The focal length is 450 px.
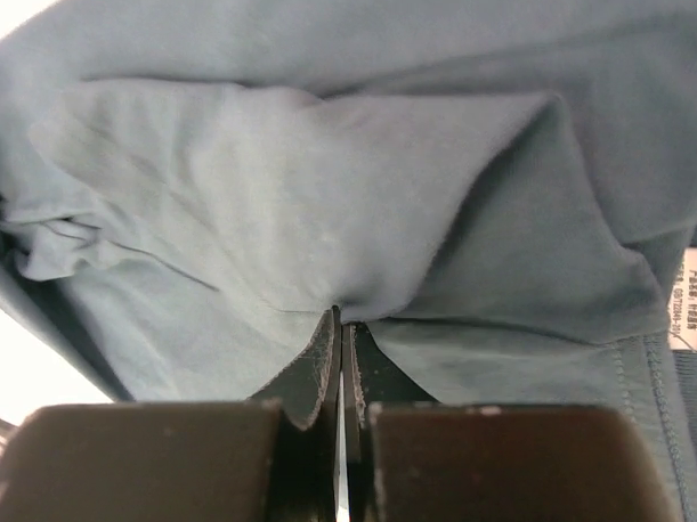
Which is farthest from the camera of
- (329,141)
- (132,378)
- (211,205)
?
(132,378)

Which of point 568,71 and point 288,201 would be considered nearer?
point 568,71

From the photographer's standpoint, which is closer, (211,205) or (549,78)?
(549,78)

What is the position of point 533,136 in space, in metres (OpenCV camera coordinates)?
(0.044, -0.030, 0.107)

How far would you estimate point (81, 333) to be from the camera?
11.39 inches

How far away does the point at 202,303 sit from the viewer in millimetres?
206

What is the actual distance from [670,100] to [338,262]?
0.303 feet

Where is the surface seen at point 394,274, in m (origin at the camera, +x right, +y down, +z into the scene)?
(0.013, 0.004, 0.131)

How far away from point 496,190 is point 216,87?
0.108 m

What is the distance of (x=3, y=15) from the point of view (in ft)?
0.786

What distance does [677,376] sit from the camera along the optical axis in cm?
11.4

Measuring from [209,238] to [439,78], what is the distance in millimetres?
106

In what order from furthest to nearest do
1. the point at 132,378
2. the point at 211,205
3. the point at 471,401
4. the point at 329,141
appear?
the point at 132,378
the point at 211,205
the point at 471,401
the point at 329,141

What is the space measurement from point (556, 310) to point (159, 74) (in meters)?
0.177

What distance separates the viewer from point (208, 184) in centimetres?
16.7

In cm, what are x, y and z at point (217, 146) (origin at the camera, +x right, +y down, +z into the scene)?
(-4.7, -4.1, 15.8)

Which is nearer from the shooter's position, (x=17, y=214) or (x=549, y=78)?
(x=549, y=78)

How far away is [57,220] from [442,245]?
232 mm

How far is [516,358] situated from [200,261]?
0.415 feet

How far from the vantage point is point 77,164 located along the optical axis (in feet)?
0.631

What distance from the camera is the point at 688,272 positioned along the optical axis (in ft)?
0.345

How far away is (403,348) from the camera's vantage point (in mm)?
149

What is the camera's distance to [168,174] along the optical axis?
17.8cm
